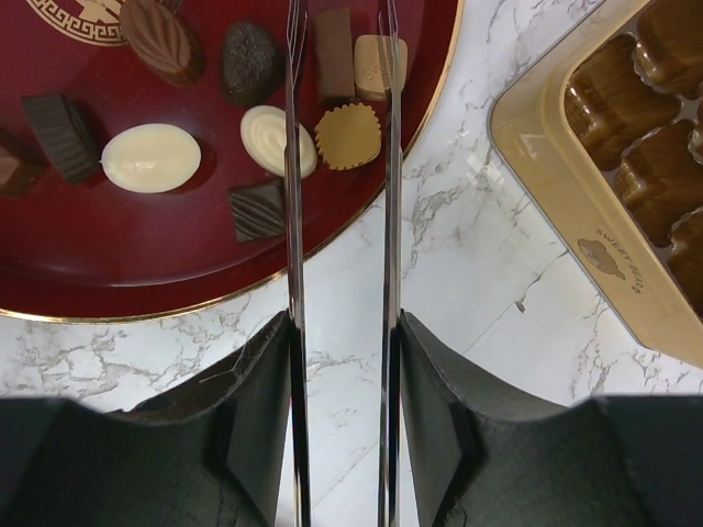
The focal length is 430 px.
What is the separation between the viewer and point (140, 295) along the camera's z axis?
0.190 m

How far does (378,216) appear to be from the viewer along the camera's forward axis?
21.6 cm

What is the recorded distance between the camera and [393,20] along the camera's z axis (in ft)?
0.639

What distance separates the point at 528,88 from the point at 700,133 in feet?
0.239

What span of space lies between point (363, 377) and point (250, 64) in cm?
15.9

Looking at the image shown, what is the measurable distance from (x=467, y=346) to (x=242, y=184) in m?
0.145

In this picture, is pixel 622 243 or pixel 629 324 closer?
pixel 622 243

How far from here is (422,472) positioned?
10.1cm

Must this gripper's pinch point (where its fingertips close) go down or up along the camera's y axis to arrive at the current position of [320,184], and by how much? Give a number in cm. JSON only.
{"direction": "up", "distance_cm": 5.8}

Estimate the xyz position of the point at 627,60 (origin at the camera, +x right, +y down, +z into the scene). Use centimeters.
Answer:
(11.5, -8.4, 17.6)

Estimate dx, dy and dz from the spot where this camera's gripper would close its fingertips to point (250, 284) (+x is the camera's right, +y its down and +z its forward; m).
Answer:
(-0.040, -0.012, 0.036)

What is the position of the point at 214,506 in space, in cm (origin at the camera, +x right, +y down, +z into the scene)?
(-2.1, 3.8, 6.6)

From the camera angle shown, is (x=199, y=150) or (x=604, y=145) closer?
(x=199, y=150)

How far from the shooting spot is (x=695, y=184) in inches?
7.68

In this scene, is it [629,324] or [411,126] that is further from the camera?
[629,324]

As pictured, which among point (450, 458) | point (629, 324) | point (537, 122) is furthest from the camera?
point (629, 324)

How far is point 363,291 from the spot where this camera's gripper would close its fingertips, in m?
0.072

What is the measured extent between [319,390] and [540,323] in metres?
0.128

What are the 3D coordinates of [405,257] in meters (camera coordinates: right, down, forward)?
(0.029, -0.004, 0.221)

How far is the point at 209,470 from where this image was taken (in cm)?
6.0

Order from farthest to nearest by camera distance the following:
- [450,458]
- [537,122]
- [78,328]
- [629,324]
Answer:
[629,324] → [78,328] → [537,122] → [450,458]

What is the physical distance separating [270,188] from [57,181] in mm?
93

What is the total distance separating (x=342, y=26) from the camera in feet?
0.593

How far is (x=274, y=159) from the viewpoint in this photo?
7.42 inches

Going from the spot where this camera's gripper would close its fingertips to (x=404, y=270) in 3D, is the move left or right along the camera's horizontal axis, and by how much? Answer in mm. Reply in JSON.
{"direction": "right", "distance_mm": 30}

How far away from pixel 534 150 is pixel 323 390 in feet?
0.510

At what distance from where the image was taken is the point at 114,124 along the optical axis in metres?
0.187
